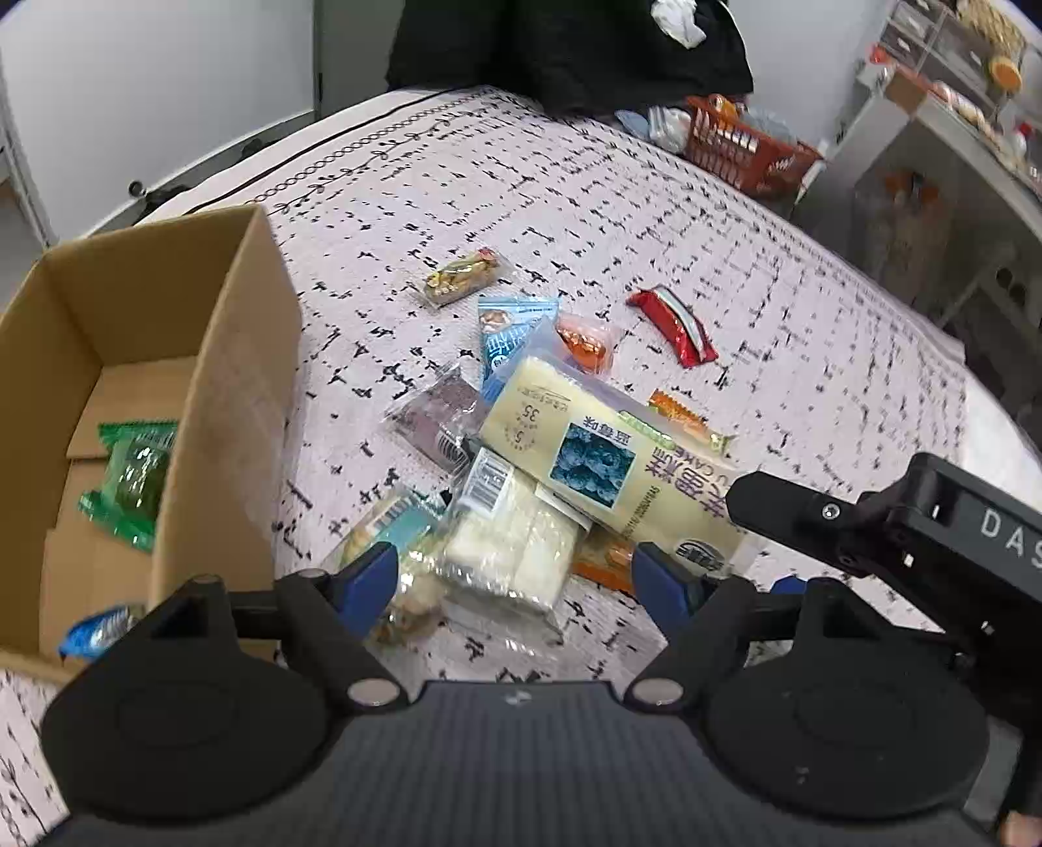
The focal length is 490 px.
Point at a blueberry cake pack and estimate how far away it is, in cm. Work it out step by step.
Position in the image: (587, 450)
Edges: (581, 510), (654, 411)
Size in pixels = sqrt((654 - 581)^2 + (510 - 411)^2) = 123 px
Actual size: about 4.7 cm
Depth = focal length * actual size / size in pixels = 490 * 4.7 / 123 = 18.7 cm
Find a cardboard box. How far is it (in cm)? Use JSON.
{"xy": [222, 391], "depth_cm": 14.0}
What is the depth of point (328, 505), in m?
0.21
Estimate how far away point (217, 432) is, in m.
0.13
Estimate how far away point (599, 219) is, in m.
0.34
